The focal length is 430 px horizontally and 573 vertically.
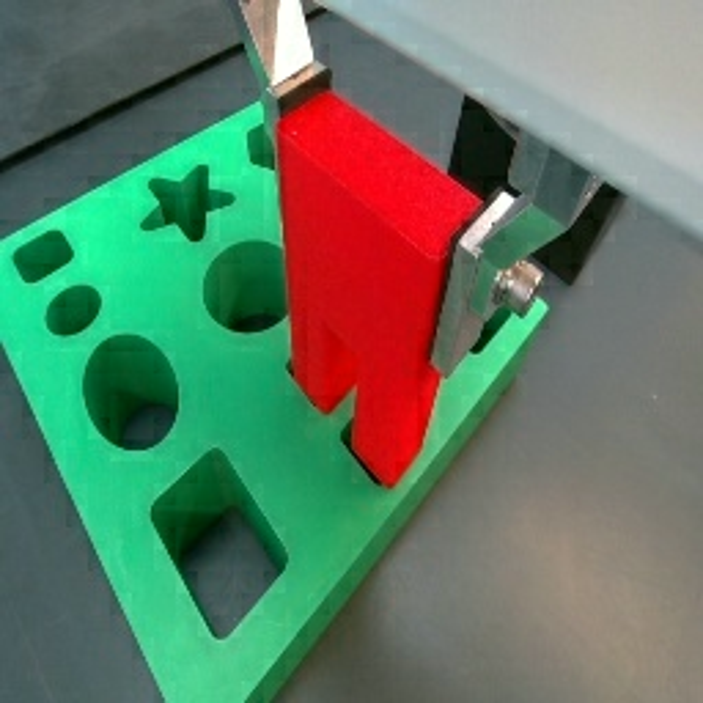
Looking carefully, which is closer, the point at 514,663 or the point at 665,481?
the point at 514,663

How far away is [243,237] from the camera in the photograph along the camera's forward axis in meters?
0.250

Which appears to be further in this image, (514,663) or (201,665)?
(514,663)

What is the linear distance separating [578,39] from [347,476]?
0.150 m

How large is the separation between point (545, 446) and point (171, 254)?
23.3cm

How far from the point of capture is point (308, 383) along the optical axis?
19.7 centimetres

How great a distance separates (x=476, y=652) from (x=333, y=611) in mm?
71

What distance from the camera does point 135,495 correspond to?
0.178 meters

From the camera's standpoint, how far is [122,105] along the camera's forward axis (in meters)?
0.390

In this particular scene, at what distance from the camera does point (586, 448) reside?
0.841 feet

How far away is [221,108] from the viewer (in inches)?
15.64

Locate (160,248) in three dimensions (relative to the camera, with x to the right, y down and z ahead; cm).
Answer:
(-10.3, -4.5, 24.3)

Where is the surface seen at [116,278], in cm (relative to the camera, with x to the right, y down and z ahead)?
(-12.2, -3.1, 23.1)

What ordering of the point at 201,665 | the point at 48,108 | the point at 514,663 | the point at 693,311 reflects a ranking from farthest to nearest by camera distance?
the point at 48,108 > the point at 693,311 > the point at 514,663 > the point at 201,665

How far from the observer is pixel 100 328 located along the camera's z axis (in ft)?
0.706

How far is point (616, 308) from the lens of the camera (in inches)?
12.26

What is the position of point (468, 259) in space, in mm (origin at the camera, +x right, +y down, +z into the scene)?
(31, -18, 107)

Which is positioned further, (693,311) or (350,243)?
(693,311)

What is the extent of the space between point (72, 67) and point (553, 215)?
0.417 m

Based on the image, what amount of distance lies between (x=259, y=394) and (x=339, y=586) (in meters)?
0.075

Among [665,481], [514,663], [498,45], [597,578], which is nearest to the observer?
[498,45]

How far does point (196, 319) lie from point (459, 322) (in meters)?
0.149

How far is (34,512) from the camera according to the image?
0.723 ft
